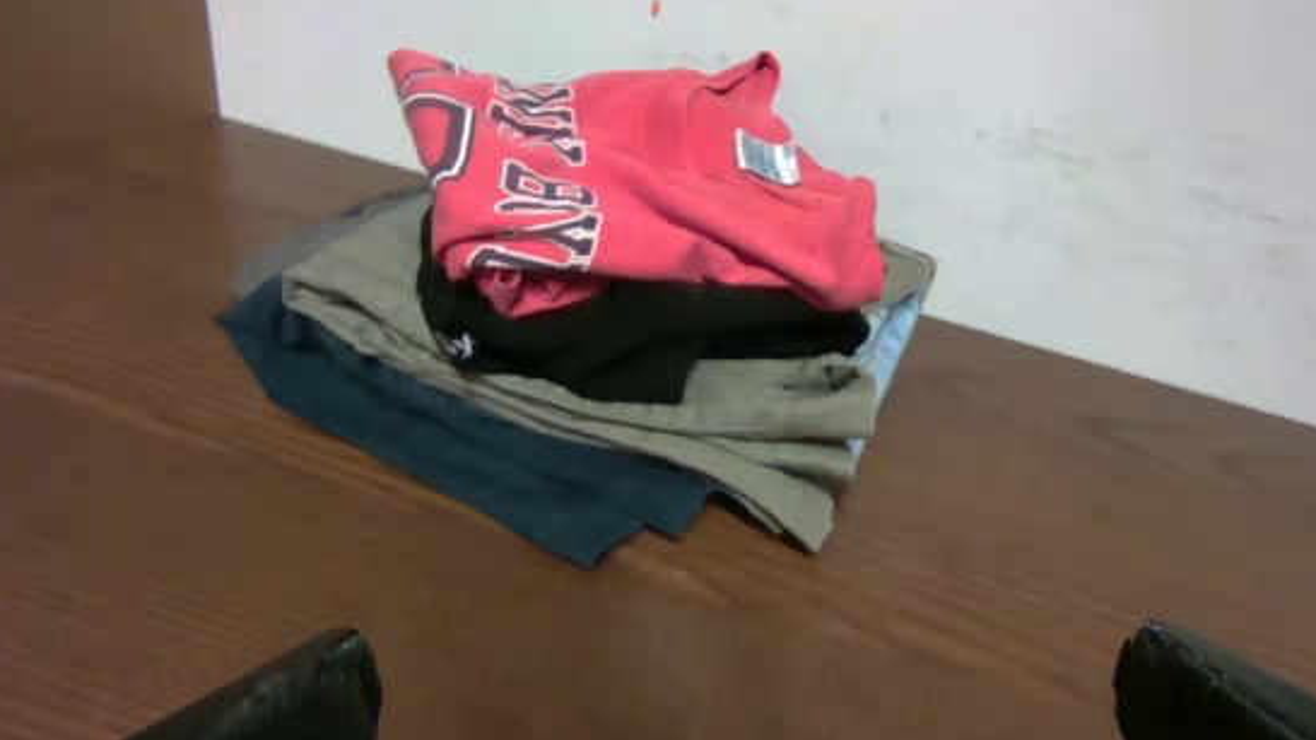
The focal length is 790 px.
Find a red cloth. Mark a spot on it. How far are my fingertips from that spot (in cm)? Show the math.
Where the fingertips would meet: pixel (743, 667), depth ≈ 9.5 cm
Red cloth: pixel (591, 184), depth ≈ 35.6 cm
Ahead = object depth - fingertip depth = 35.6 - 9.5 = 26.1 cm
Right of the fingertips ≈ -7.2 cm
Down from the fingertips ≈ -12.7 cm
Straight-line distance = √(ahead² + right² + down²) = √(26.1² + (-7.2)² + (-12.7)²) = 29.9 cm
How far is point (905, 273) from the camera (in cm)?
46.7
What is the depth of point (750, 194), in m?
0.38
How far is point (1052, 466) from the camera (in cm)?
46.7
